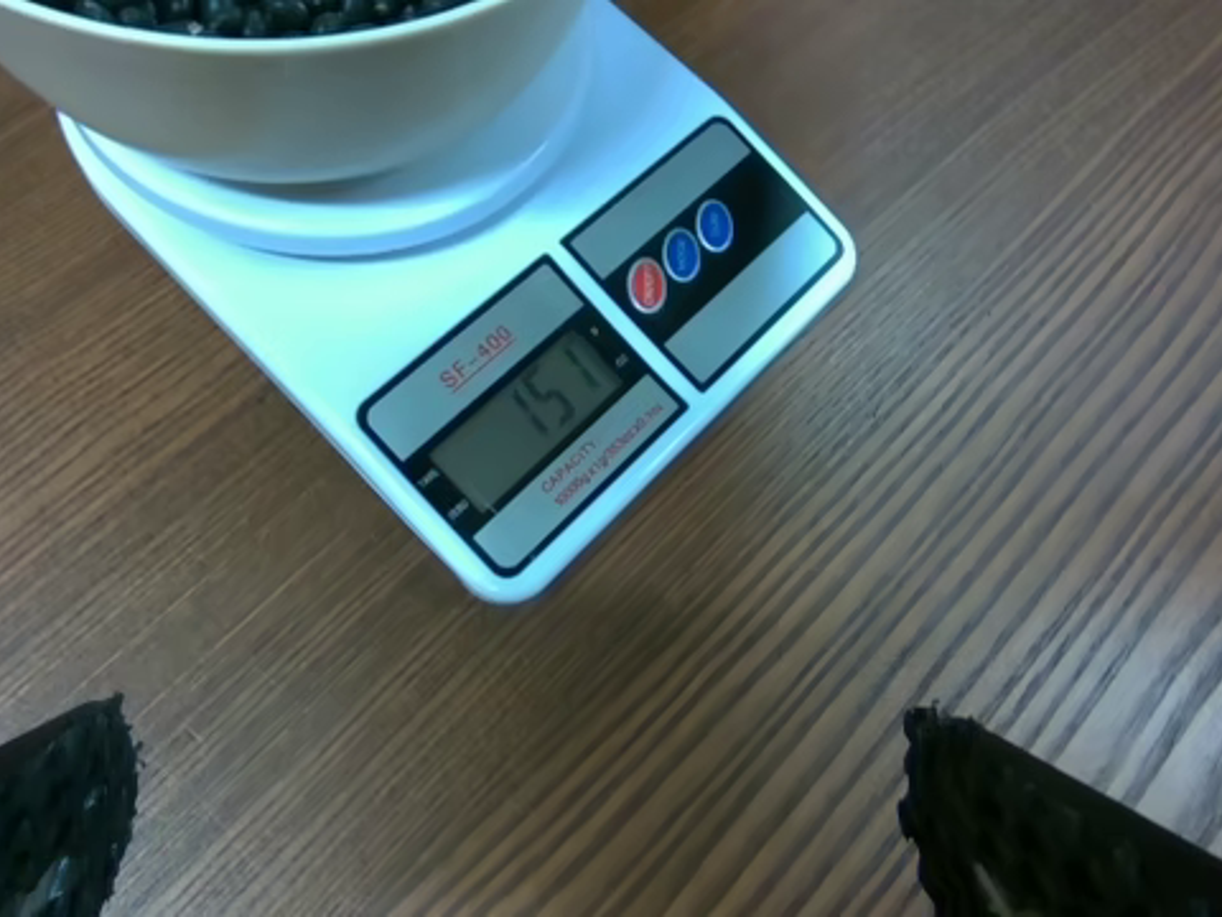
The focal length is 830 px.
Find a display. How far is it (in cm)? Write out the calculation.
Pixel: (543, 406)
Edges: (457, 484), (597, 358)
Size in the image = sqrt((597 - 457)^2 + (484 - 358)^2) = 188 px
Real size: about 5.0 cm
Depth = focal length * real size / size in the image = 830 * 5.0 / 188 = 22.1 cm
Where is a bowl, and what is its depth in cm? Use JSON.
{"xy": [327, 105], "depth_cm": 14.8}
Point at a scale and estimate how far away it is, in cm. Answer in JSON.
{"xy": [515, 306], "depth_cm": 21.4}
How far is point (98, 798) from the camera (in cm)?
8.8
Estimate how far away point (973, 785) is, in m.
0.085
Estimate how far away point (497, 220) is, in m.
0.219
